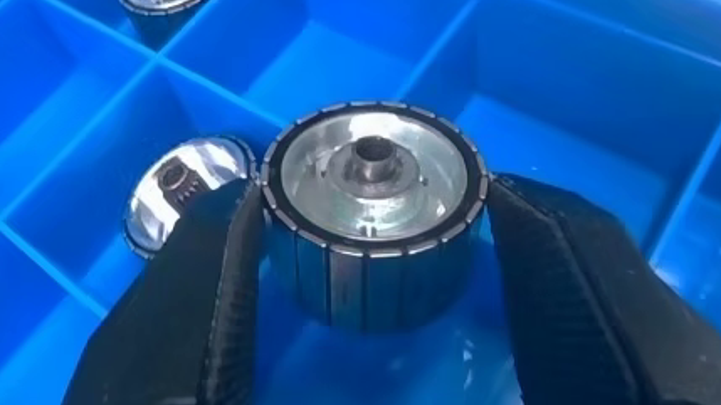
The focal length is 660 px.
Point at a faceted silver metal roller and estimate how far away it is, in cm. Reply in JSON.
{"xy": [375, 187], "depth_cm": 11.0}
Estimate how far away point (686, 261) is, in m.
0.138
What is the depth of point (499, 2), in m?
0.142
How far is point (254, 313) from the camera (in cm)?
9.4
